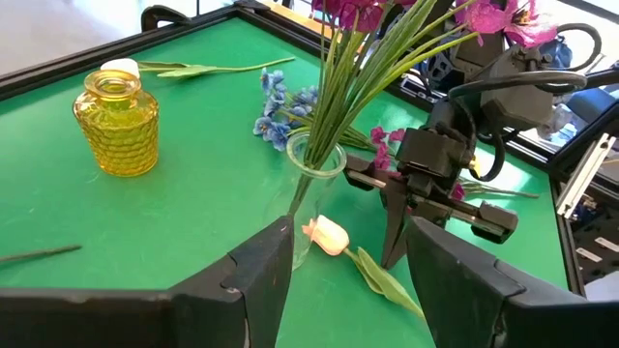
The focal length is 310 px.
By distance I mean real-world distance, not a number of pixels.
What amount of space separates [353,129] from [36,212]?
40.5 cm

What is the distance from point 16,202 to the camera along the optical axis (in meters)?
0.296

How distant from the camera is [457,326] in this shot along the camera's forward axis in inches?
2.62

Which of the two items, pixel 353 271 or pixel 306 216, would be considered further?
pixel 353 271

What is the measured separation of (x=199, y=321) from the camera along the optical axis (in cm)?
4.3

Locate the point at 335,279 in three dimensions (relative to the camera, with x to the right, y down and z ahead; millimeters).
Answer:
(24, 110, 336)

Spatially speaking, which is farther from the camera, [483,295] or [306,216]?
[306,216]

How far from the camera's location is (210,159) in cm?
39.7

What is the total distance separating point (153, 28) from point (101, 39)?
1810 mm

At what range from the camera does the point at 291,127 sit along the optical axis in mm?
452

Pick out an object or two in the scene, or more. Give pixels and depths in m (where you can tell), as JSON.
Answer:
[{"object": "clear vase", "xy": [314, 184]}, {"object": "small yellow vase", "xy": [117, 120], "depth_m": 0.296}]

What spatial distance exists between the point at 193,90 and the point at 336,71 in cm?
33.7

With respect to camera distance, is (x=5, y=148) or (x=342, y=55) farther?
(x=5, y=148)

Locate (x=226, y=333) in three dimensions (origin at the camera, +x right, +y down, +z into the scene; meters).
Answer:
(-0.015, 0.027, 0.053)

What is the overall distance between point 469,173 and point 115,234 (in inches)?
20.46

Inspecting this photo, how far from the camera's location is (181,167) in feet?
1.232

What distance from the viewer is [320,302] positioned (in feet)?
1.036

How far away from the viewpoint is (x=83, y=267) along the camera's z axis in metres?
0.275
